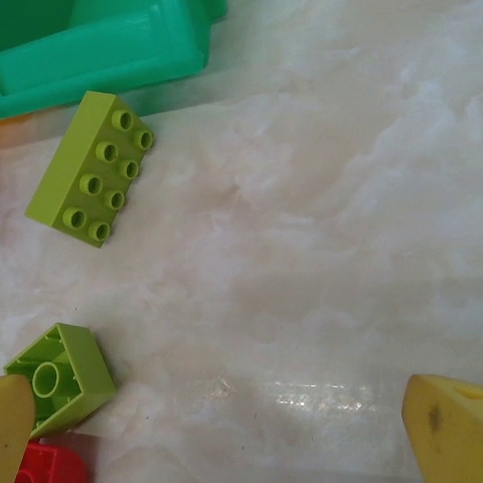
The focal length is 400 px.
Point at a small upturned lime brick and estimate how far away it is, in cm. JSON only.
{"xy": [61, 372], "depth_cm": 15.0}
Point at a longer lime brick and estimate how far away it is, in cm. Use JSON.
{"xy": [91, 166], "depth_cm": 17.0}
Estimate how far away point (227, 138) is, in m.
0.18
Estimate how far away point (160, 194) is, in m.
0.18
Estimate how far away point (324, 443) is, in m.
0.13
